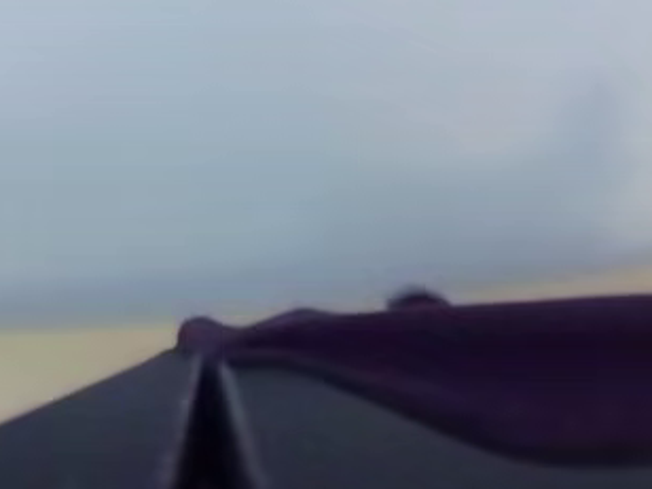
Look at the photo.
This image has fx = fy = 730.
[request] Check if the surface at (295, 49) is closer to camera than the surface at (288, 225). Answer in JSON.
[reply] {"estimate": true}
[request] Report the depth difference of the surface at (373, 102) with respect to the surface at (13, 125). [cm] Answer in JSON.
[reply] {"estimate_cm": 9.9}
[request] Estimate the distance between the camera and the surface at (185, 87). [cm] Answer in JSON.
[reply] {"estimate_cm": 48.6}
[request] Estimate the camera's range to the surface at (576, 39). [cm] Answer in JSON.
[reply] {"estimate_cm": 58.6}
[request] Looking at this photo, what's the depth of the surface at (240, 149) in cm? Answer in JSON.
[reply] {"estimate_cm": 53.6}
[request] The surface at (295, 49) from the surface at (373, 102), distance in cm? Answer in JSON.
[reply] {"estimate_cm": 8.5}
